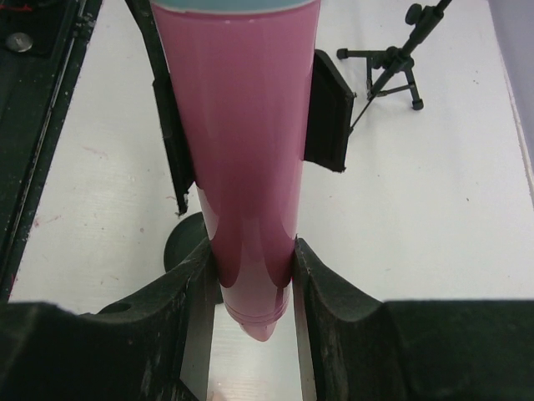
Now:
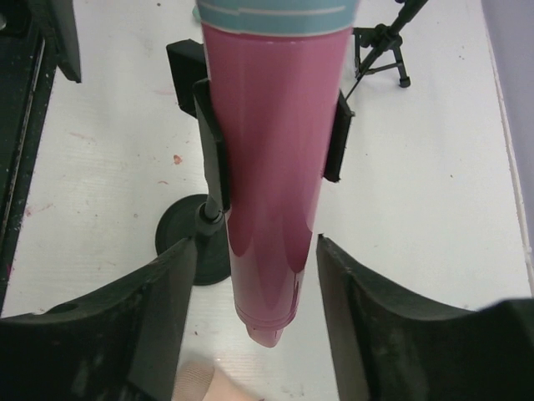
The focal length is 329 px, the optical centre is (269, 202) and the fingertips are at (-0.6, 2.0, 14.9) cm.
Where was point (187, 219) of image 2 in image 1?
[195, 236]
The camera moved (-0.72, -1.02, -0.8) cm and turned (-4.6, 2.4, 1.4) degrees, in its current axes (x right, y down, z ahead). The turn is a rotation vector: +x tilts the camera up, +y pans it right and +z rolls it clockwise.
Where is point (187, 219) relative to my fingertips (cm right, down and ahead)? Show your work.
Same point in image 1: (195, 236)
Lens distortion: small
Without the rotation = (195, 236) rotated by (4.6, -2.4, -1.4) degrees = (181, 212)
Disparity in y = 212 − 219 = -7 px, too small to triangulate
Depth by eye ≈ 39.4 cm
Right of the camera = (x − centre x) × depth ÷ focal length = (187 − 269) × 39.4 ÷ 329 = -9.8 cm
Down from the camera = (y − centre y) × depth ÷ focal length = (219 − 202) × 39.4 ÷ 329 = 2.0 cm
Offset = (right, down, depth) − fingertips = (-9.8, 2.0, 39.4) − (-0.6, 2.0, 14.9) = (-9.2, 0.0, 24.5) cm
Between the fingers? no
